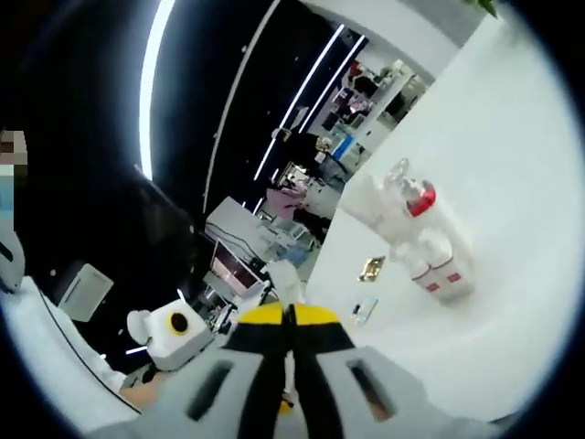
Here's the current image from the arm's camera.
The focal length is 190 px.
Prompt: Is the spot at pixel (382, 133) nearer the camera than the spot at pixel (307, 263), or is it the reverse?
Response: the spot at pixel (382, 133)

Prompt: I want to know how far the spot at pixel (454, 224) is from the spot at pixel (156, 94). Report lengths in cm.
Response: 251cm

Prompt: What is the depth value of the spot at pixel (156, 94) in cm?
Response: 140cm

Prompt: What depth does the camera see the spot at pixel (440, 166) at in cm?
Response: 34cm

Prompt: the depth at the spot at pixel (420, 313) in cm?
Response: 20cm

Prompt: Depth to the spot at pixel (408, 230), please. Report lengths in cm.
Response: 20cm

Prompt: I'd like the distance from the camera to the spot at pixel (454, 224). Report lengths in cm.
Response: 16cm

